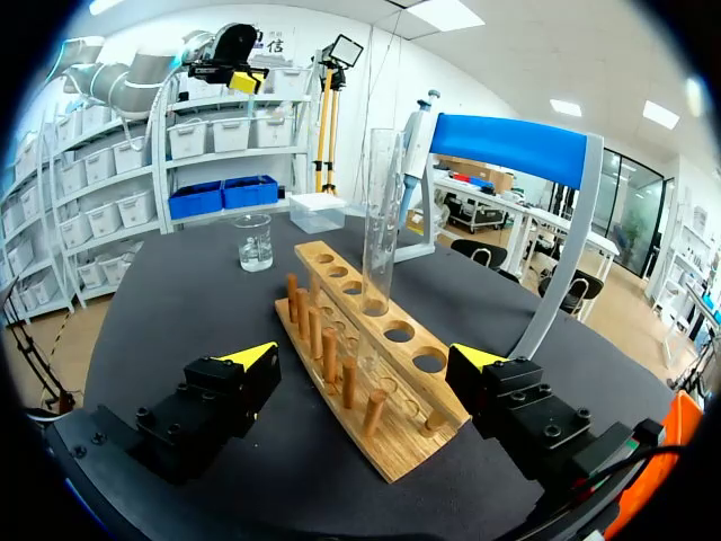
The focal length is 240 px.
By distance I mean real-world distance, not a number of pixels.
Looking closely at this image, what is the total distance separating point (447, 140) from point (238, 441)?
414mm

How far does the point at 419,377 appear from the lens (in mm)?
122

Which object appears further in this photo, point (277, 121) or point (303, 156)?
point (303, 156)

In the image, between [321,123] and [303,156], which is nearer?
[321,123]

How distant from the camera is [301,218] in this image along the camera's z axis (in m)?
0.54

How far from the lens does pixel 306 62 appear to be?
166.3 centimetres

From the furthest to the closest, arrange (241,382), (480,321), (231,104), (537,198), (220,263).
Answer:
(537,198) > (231,104) > (220,263) > (480,321) > (241,382)

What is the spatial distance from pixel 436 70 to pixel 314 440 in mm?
3869

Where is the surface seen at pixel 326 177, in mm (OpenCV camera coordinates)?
(-366, -800, 2110)

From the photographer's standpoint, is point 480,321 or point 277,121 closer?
point 480,321

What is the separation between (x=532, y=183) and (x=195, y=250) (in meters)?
6.20

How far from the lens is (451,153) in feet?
0.94

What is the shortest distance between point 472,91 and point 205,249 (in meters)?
4.45

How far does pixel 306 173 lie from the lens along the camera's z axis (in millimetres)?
1724

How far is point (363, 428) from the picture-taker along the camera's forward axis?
14.1 cm

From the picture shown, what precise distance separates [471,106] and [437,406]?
14.551 feet

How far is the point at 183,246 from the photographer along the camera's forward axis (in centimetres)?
43.2

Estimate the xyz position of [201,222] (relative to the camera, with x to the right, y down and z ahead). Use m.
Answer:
(-1.459, -0.359, 1.729)

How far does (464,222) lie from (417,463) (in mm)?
3326

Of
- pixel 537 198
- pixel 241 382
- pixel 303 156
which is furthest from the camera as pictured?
pixel 537 198

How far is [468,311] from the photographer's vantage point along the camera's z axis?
0.31 m

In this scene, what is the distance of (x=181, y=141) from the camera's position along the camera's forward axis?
1.06m

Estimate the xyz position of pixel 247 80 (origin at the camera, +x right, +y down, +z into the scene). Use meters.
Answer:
(-0.155, -0.239, 0.214)
